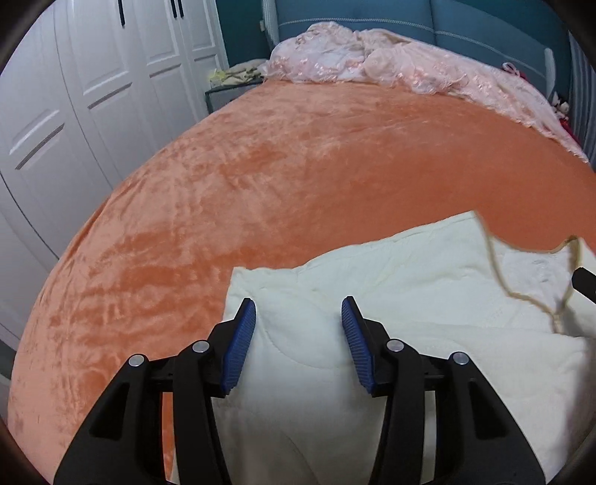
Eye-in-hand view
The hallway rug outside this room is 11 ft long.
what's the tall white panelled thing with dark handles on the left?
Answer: Wardrobe or closet doors
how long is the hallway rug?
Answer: The hallway rug is 11 ft long.
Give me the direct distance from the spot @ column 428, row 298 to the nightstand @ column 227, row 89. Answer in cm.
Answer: 149.6 cm.
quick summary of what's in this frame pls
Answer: A bedroom seen from a gripper's camera, with a bed, some fabric lying on it, a blue headboard and white panelled doors along the left.
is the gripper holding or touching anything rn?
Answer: The open jaws are up against a white piece of fabric, but they don't look closed on it.
